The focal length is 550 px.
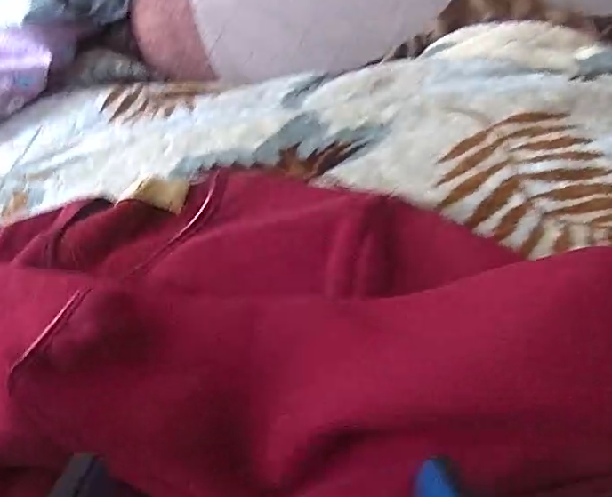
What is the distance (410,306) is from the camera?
17.9 centimetres

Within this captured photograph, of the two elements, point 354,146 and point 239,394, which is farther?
point 354,146

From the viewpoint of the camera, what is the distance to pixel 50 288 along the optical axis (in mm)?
270

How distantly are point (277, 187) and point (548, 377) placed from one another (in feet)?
0.676

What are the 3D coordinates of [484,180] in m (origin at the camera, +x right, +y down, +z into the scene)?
(0.097, -0.038, 0.287)

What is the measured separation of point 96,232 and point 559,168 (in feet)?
0.897

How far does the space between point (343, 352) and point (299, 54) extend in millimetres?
376

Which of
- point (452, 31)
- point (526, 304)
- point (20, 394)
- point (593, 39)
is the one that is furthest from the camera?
point (452, 31)

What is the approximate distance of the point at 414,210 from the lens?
10.40 inches

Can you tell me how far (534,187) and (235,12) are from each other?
329 millimetres

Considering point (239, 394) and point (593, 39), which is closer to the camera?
point (239, 394)

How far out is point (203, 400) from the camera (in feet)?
0.597

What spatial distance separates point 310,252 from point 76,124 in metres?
0.347

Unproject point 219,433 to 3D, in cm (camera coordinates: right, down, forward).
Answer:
(-2.9, 6.2, 17.4)

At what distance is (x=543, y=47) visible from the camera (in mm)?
380

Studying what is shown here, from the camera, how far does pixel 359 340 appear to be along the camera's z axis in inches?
6.92

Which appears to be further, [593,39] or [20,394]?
[593,39]

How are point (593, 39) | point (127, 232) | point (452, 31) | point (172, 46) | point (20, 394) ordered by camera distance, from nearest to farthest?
point (20, 394) → point (127, 232) → point (593, 39) → point (452, 31) → point (172, 46)

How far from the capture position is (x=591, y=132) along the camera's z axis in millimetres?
303

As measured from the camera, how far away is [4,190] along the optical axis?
0.450 m

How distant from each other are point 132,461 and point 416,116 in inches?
11.08

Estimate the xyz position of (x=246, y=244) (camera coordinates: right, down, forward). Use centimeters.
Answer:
(-3.0, -0.2, 27.8)

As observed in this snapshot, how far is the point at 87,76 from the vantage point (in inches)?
20.93
